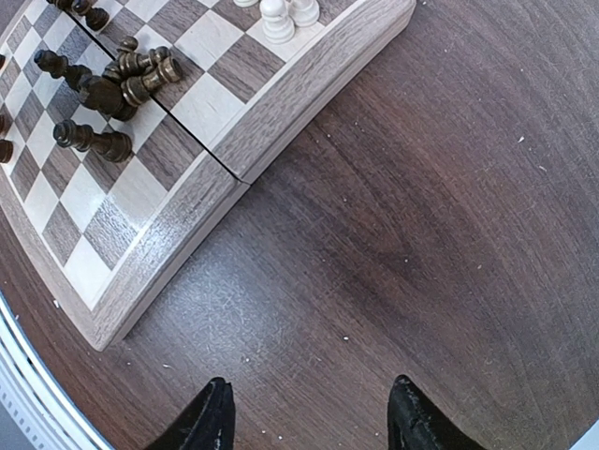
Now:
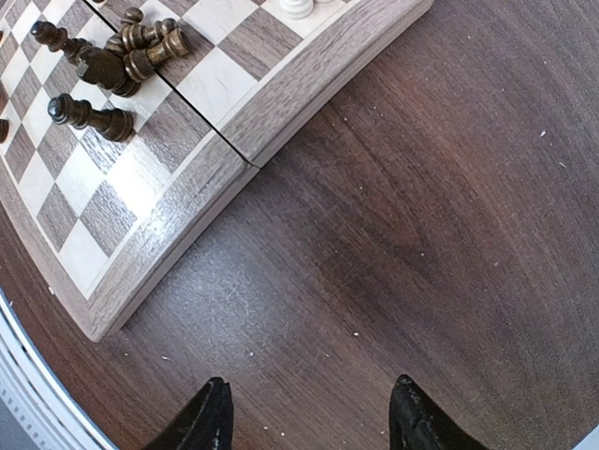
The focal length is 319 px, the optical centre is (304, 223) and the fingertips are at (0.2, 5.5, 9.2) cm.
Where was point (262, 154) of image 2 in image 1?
[251, 171]
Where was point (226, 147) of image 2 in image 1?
[218, 166]
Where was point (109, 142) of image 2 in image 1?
[110, 163]
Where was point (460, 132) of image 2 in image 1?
[438, 143]
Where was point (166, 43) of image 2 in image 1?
[159, 70]
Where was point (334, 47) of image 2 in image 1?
[314, 69]
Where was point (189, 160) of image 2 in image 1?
[184, 179]
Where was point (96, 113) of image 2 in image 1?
[97, 136]
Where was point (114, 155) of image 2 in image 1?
[115, 175]
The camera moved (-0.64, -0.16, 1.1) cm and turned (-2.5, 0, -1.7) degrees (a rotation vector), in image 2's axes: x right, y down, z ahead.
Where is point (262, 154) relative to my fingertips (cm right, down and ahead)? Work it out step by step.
Match in image 1: (251, 171)
Lens distortion: small
Without the rotation = (251, 171) rotated by (2.5, 0, 1.7) degrees = (252, 155)
Shift in x = 252 - 262 = -10 px
Pixels from centre = 252 - 304 = -52 px
Depth = (focal length · move right - pixels from centre · move ahead) / shift = (319 · (-0.64) - (-52) · 1.1) / (-10) = (-204.16 - (-57.2)) / (-10) = -146.96 / (-10) = 14.7 cm
Right of the camera = (x - centre x) · depth / focal length = (262 - 304) · 14.7 / 319 = -1.9 cm
Down from the camera = (y - centre y) · depth / focal length = (154 - 223) · 14.7 / 319 = -3.2 cm
Offset = (right, down, depth) - fingertips = (-1.9, -3.2, 14.7) - (0.2, 5.5, 9.2) = (-2.1, -8.7, 5.5) cm
Would the fingertips close on that exact spot? no
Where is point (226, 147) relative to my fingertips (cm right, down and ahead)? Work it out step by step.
Match in image 1: (218, 166)
Lens distortion: small
Without the rotation = (218, 166) rotated by (2.5, 0, 1.7) degrees = (219, 149)
Shift in x = 219 - 226 = -7 px, too small to triangulate
Estimated depth ≈ 13.6 cm
Right of the camera = (x - centre x) · depth / focal length = (226 - 304) · 13.6 / 319 = -3.3 cm
Down from the camera = (y - centre y) · depth / focal length = (147 - 223) · 13.6 / 319 = -3.2 cm
Offset = (right, down, depth) - fingertips = (-3.3, -3.2, 13.6) - (0.2, 5.5, 9.2) = (-3.5, -8.7, 4.4) cm
Would the fingertips close on that exact spot? no
